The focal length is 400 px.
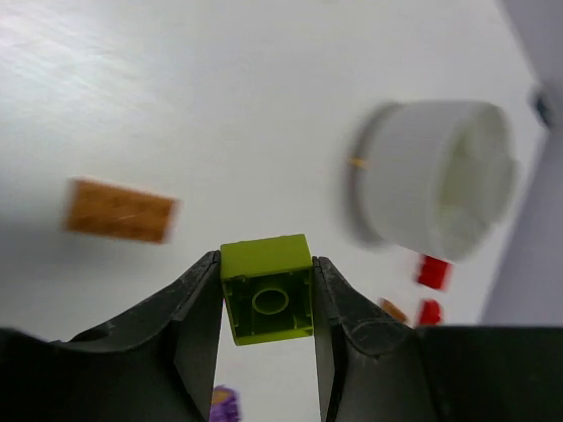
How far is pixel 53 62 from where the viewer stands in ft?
0.69

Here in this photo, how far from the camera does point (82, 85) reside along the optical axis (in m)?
0.22

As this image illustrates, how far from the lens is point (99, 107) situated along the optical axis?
231mm

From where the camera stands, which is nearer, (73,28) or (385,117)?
(73,28)

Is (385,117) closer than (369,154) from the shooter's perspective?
No

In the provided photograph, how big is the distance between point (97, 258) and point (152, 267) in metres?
0.04

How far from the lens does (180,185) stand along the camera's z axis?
0.28m

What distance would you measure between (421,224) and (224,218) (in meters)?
0.16

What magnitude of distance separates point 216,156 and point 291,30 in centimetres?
11.3

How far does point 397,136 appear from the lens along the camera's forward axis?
0.35m

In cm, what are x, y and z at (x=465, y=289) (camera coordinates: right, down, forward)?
(30.0, 12.9, 64.2)

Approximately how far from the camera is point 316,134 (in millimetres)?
346

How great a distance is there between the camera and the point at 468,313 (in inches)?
26.42

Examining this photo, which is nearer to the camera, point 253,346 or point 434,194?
point 434,194

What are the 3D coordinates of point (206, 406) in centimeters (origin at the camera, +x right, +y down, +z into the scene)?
(-2.1, 5.5, 11.1)

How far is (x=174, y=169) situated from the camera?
27.0 cm

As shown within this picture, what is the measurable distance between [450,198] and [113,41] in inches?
11.28

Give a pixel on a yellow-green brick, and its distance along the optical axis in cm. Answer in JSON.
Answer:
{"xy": [265, 294], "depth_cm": 14.4}
